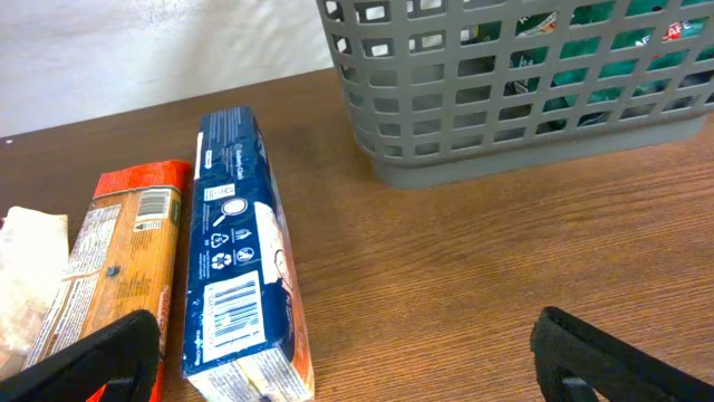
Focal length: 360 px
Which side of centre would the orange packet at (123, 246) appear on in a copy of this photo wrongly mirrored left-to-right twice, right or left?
left
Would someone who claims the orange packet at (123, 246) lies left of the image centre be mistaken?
no
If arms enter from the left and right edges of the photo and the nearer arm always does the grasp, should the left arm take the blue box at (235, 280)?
yes
